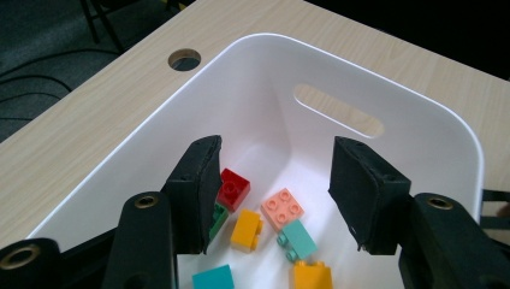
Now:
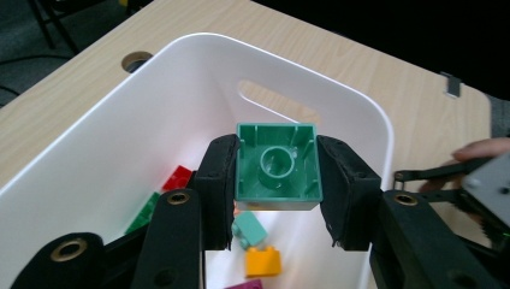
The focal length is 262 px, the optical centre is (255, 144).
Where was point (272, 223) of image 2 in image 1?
[319, 235]
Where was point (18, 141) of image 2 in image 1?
[72, 135]
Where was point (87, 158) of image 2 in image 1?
[146, 162]
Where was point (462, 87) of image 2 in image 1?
out of view
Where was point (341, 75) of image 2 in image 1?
[394, 78]
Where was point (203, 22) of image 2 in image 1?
[249, 19]
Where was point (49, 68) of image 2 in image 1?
[94, 61]
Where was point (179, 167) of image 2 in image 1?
[226, 171]
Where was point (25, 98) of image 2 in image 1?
[77, 94]
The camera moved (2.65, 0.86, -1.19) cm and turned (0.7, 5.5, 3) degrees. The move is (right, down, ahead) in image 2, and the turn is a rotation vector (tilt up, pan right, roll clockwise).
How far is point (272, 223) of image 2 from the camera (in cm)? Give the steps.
Match in image 1: (319, 235)
Lens distortion: small
With the camera's turn undone = (319, 235) rotated by (-0.7, -5.5, -3) degrees = (298, 234)
Shift in x = 298 - 272 = 26 px
Pixels from centre = 298 - 255 = 43 px
Depth = (focal length * move right - pixels from centre * move ahead) / shift = (262 * 2.65 - 43 * (-1.19)) / 26 = (694.3 - (-51.17)) / 26 = 745.47 / 26 = 28.7 cm
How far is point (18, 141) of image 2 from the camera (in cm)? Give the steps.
Match in image 1: (72, 135)
Lens distortion: small
With the camera's turn undone = (72, 135) rotated by (-0.7, -5.5, -3) degrees = (32, 149)
Shift in x = 32 - 18 = 14 px
Pixels from centre = 32 - 255 = -223 px
Depth = (focal length * move right - pixels from centre * move ahead) / shift = (262 * 2.65 - (-223) * (-1.19)) / 14 = (694.3 - 265.37) / 14 = 428.93 / 14 = 30.6 cm
